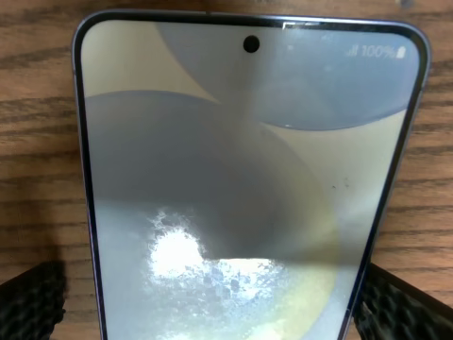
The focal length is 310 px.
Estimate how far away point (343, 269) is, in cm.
8.4
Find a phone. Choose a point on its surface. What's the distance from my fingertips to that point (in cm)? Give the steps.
Where the fingertips would meet: at (196, 279), depth ≈ 9.5 cm
Phone: at (247, 110), depth ≈ 6.7 cm
Forward = object depth - fingertip depth = 6.7 - 9.5 = -2.8 cm
Right of the fingertips ≈ 1.2 cm
Down from the fingertips ≈ -4.7 cm
Distance = sqrt(forward^2 + right^2 + down^2) = sqrt((-2.8)^2 + 1.2^2 + (-4.7)^2) = 5.6 cm
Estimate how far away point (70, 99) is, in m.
0.076
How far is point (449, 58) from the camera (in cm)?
7.1
